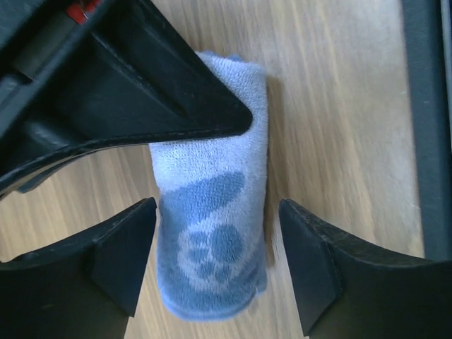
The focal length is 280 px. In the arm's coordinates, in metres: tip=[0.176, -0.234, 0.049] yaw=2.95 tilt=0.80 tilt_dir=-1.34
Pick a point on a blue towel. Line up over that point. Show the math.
Blue towel: at (212, 233)
Going straight down, the gripper lands at: (217, 203)
Error right in the picture ≈ 0.003 m
Error up in the picture ≈ -0.012 m
Picture right, in the arm's axes = (cos(yaw), sin(yaw)) = (cos(2.95), sin(2.95)) = (-0.982, 0.190)
Picture up, in the arm's axes = (-sin(yaw), cos(yaw)) = (-0.190, -0.982)
Move = error right · picture right + error up · picture up = 0.003 · (-0.982, 0.190) + (-0.012) · (-0.190, -0.982) = (-0.001, 0.012) m
Target = tip + move = (0.176, -0.234) + (-0.001, 0.012) = (0.175, -0.222) m
Length of the move = √((-0.001)² + 0.012²) = 0.012 m
Lined up to begin with (within 0.02 m)? 0.012 < 0.02, so yes
